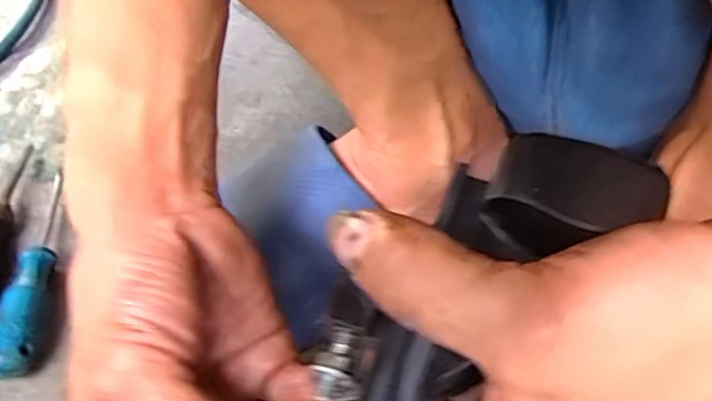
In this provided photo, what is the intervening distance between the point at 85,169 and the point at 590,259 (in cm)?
20.8

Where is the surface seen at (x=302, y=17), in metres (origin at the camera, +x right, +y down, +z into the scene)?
(-0.021, -0.076, 0.265)

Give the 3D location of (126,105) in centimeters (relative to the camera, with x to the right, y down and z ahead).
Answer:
(-9.8, -4.1, 28.2)

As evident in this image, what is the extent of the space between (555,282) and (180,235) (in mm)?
162

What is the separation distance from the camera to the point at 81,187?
258 millimetres

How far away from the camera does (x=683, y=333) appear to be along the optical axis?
0.396 ft

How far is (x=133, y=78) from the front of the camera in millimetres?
288

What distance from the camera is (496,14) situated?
26.7 cm

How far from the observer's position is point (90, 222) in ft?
0.821

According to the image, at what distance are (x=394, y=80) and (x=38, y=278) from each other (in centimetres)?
27.6

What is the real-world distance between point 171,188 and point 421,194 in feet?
0.493

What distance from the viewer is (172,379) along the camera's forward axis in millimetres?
212

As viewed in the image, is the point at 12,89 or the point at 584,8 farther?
the point at 12,89

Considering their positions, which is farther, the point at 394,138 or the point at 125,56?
the point at 394,138

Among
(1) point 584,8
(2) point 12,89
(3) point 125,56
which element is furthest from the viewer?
(2) point 12,89

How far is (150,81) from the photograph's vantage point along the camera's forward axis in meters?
0.287

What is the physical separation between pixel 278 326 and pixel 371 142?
0.386 ft

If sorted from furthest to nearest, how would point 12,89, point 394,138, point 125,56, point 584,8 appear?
point 12,89
point 394,138
point 125,56
point 584,8

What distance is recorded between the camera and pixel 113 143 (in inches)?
10.66

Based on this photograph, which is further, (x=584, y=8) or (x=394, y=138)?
(x=394, y=138)

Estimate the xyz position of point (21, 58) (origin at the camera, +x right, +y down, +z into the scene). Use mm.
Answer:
(-353, -150, 709)

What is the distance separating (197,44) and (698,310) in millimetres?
251

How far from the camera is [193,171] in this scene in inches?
10.90
